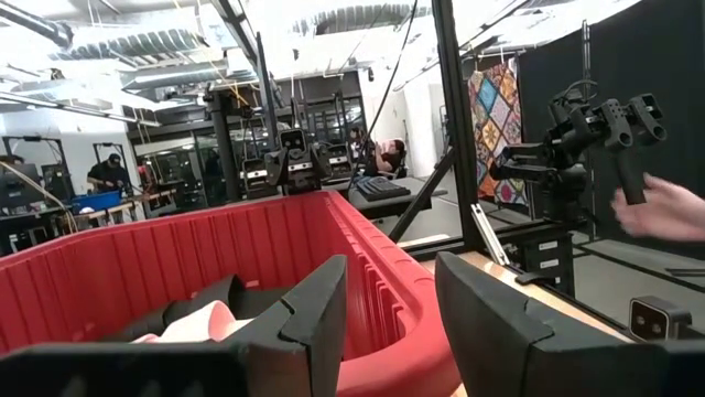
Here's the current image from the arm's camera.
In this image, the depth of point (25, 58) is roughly 417.7 centimeters.
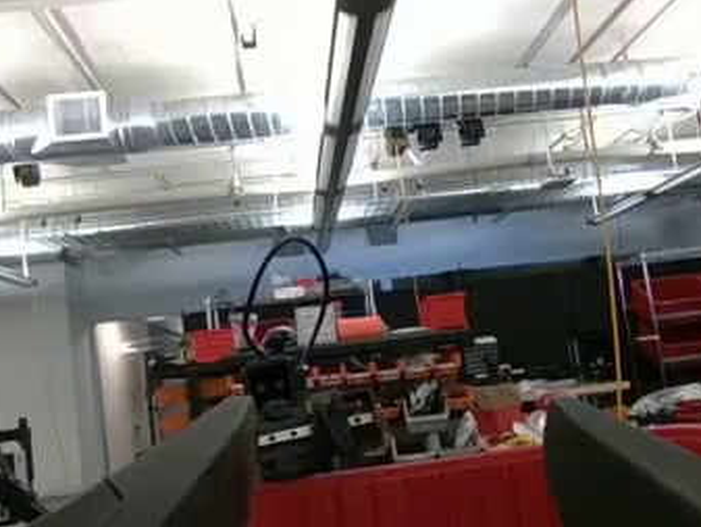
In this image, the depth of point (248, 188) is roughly 487.1 centimeters.
